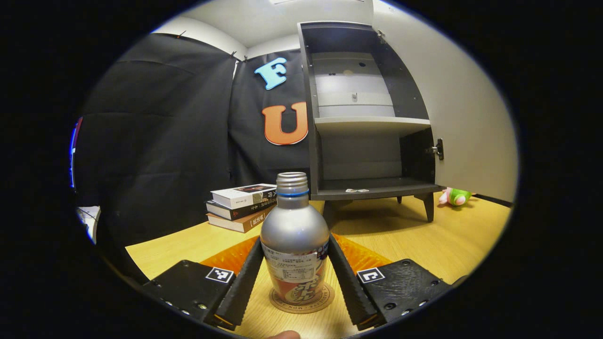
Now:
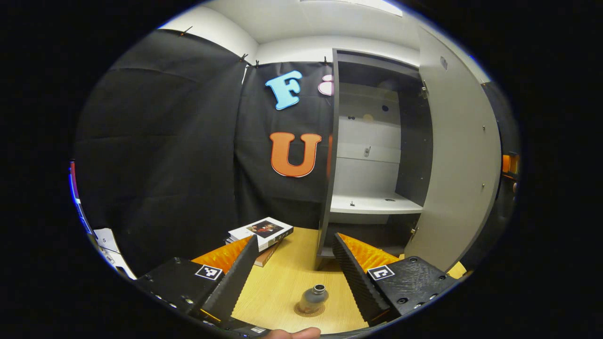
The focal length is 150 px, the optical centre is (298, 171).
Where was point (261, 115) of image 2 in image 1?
[253, 97]
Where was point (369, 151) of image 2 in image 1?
[357, 97]
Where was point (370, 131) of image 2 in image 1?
[353, 82]
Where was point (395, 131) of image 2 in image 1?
[378, 79]
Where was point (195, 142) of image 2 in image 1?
[190, 120]
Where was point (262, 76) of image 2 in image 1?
[251, 67]
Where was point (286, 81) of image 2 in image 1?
[273, 66]
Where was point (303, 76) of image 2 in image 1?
[287, 61]
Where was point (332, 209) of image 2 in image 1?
[317, 120]
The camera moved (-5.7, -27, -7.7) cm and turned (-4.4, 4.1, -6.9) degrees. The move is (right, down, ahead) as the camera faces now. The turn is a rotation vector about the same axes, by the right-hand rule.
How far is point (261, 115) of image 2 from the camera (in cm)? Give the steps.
In image 1: (253, 97)
Lens distortion: too large to triangulate
Estimated depth ≈ 86.6 cm
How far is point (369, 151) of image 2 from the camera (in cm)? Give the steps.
In image 1: (357, 97)
Lens distortion: too large to triangulate
Estimated depth ≈ 61.4 cm
